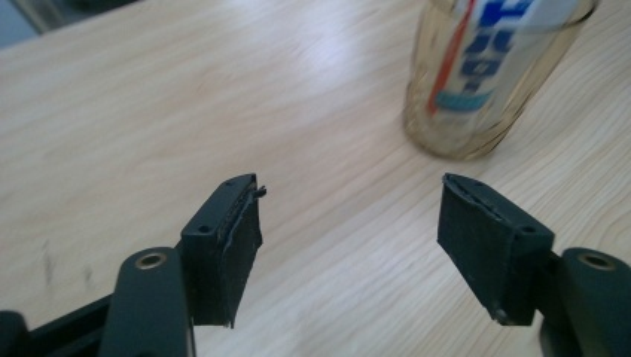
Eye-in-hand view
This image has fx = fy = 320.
The surface at x=576, y=220 and the surface at x=599, y=34 sit about 0.20 metres from each other.
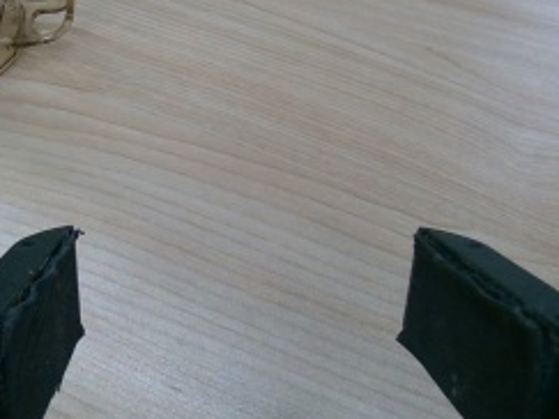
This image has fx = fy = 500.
The surface at x=24, y=37 and the surface at x=521, y=323 sit about 0.22 metres from each other.
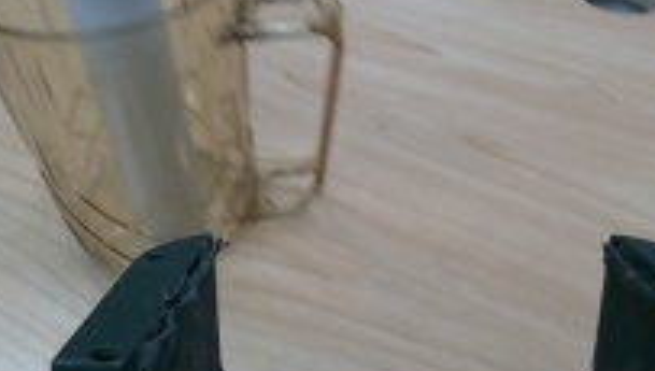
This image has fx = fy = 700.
The surface at x=156, y=211 and the surface at x=379, y=266 sit about 0.08 metres from each other.
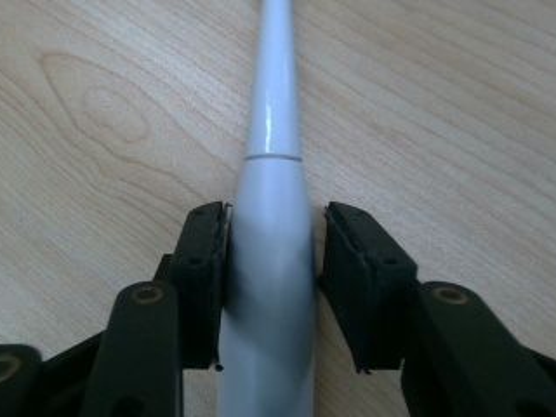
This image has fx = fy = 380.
The surface at x=393, y=287 and the surface at x=63, y=219 sit about 0.10 metres from each other.
